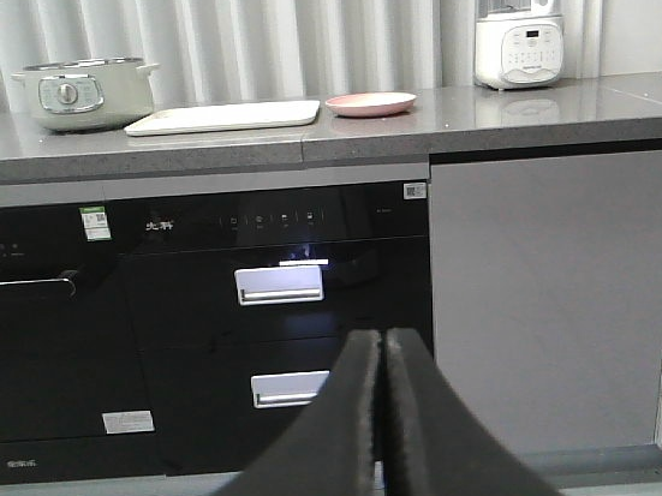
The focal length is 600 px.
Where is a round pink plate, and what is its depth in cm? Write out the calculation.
Location: (382, 105)
Edge pixels: (327, 106), (412, 103)
Size in pixels = √((412 - 327)² + (106 - 103)²) = 85 px
Physical size ≈ 17.5 cm
Distance = focal length × physical size / size in pixels = 600 × 17.5 / 85 = 123.5 cm
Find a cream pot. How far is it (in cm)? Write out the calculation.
Location: (84, 94)
Edge pixels: (84, 60), (89, 128)
Size in pixels = √((89 - 84)² + (128 - 60)²) = 68 px
Physical size ≈ 13.3 cm
Distance = focal length × physical size / size in pixels = 600 × 13.3 / 68 = 117.4 cm
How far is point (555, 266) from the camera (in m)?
1.139
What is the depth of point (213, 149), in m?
1.040
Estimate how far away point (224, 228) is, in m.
1.107
